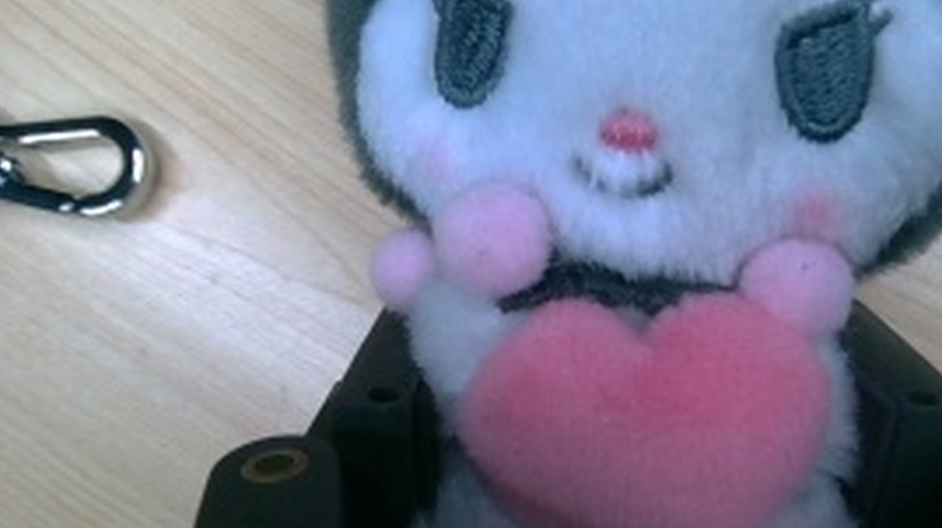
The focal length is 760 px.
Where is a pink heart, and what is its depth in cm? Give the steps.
Position in the image: (642, 431)
Opposite edges: (506, 346), (797, 491)
Size in pixels = √((797 − 506)² + (491 − 346)²) = 325 px
Physical size ≈ 3.2 cm
Distance from the camera = focal length × physical size / size in pixels = 760 × 3.2 / 325 = 7.5 cm
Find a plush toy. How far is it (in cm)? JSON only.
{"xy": [688, 89], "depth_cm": 7.1}
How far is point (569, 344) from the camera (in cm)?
7.5
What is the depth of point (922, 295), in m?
0.163
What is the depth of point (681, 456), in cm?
7.2
